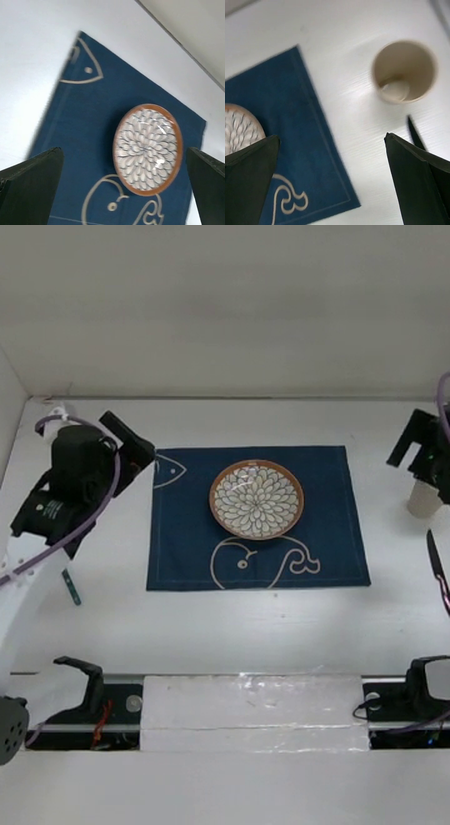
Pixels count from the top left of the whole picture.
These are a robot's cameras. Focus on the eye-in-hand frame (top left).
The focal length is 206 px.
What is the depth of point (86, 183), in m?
0.401
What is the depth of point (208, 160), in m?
0.111
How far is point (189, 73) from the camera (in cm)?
61.7
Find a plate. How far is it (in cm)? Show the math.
Position in the image: (147, 149)
Endpoints: (148, 104), (148, 196)
Span in pixels = 196 - 104 = 92 px
Physical span ≈ 20.6 cm
Depth = focal length · physical span / span in pixels = 206 · 20.6 / 92 = 46.1 cm
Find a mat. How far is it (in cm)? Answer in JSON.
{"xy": [83, 131], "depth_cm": 40.1}
